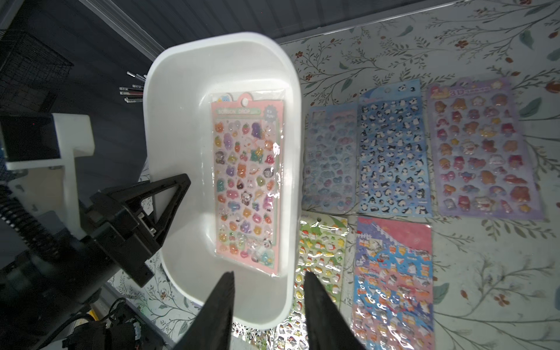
how far sideways is the blue penguin sheet seen at (393,164) from the tool tip
Reply in plain English. -> Roughly 7.8 inches to the right.
You're trying to reach the pink sticker sheet seen at (248,127). Move left or right? Reply in plain English. -> I'm going with left.
Along the approach direction, how far must the gripper still advance to reach the pink sticker sheet seen at (248,127)? Reply in plain English. -> Something like 6.4 inches.
